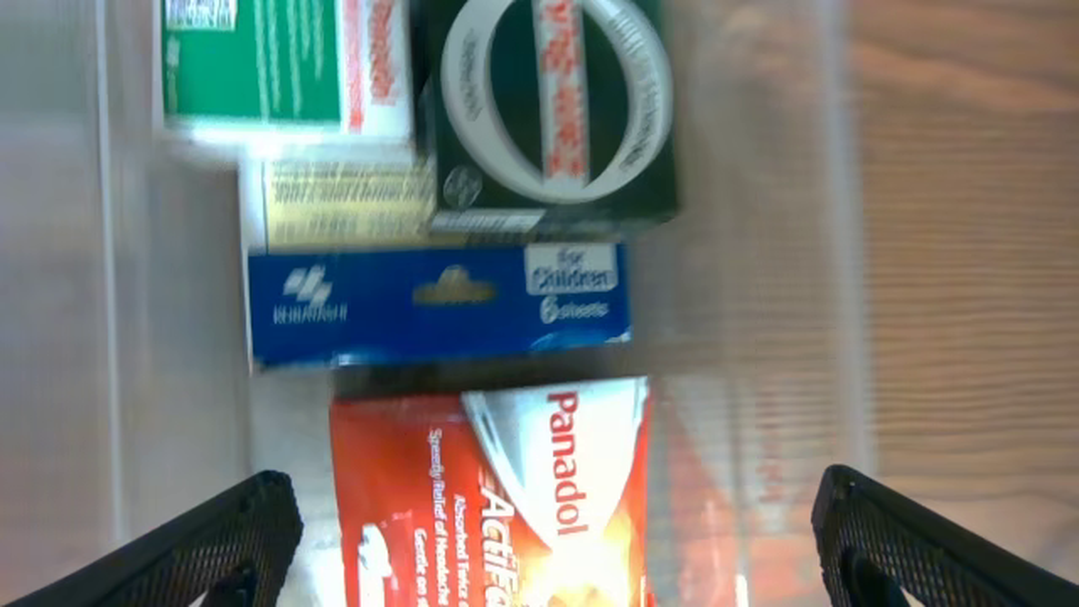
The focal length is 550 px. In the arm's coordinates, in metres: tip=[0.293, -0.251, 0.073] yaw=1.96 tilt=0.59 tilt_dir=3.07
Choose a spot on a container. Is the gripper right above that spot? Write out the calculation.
Container: pixel (140, 420)
Spot straight below the gripper: (488, 448)
Offset right in the image ~ -0.091 m
Offset up in the image ~ 0.004 m
Image right, in the arm's axes = (cos(yaw), sin(yaw)) = (cos(1.96), sin(1.96)) = (-0.379, 0.925)
Image up, in the arm's axes = (-sin(yaw), cos(yaw)) = (-0.925, -0.379)
Move = offset right * image right + offset up * image up = -0.091 * (-0.379, 0.925) + 0.004 * (-0.925, -0.379) = (0.031, -0.086) m
New position = tip + move = (0.293, -0.251) + (0.031, -0.086) = (0.324, -0.337) m
Length of the move = sqrt(0.031**2 + (-0.086)**2) = 0.091 m
Lined up (within 0.02 m)? 0.091 >= 0.02, so no
